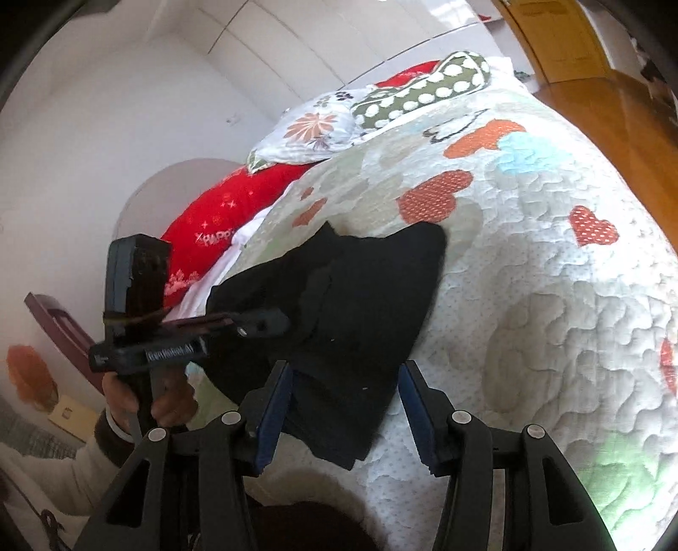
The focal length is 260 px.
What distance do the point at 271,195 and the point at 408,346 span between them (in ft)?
2.846

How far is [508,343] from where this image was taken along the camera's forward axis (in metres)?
0.121

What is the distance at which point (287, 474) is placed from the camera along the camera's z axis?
162 millimetres

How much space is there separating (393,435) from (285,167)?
904 mm

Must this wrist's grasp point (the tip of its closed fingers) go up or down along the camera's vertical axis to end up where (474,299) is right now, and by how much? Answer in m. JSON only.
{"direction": "up", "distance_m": 0.037}

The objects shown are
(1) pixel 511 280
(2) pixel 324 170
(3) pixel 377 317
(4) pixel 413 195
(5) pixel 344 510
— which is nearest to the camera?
(5) pixel 344 510

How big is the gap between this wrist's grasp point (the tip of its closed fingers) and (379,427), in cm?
4.7

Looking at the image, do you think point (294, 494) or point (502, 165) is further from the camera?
point (502, 165)

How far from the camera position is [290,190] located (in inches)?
29.96

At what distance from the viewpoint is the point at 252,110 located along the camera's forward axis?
1.945 metres

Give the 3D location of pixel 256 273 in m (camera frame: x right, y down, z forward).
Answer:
(-0.116, -0.038, 0.349)

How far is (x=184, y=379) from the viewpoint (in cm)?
20.0

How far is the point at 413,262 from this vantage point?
0.193m

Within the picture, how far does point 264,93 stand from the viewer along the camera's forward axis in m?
1.864

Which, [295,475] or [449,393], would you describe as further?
[295,475]

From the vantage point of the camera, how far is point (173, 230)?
87.0cm

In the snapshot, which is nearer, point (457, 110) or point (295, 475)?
point (295, 475)

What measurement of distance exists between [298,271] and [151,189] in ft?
5.912

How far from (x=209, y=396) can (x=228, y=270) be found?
1.401 feet

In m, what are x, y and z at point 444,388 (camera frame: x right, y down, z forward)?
(0.058, 0.050, 0.133)

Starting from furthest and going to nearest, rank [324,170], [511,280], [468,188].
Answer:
[324,170]
[468,188]
[511,280]

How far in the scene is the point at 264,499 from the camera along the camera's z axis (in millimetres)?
158

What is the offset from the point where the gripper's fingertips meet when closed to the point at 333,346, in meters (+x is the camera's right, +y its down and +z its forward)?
(-0.006, -0.002, 0.063)

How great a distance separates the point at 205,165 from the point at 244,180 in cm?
124.1

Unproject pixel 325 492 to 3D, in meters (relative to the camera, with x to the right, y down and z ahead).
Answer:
(-0.010, 0.124, 0.136)

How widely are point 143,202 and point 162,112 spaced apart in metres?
0.856

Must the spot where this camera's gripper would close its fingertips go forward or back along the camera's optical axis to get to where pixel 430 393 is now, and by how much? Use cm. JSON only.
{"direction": "back", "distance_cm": 4.0}
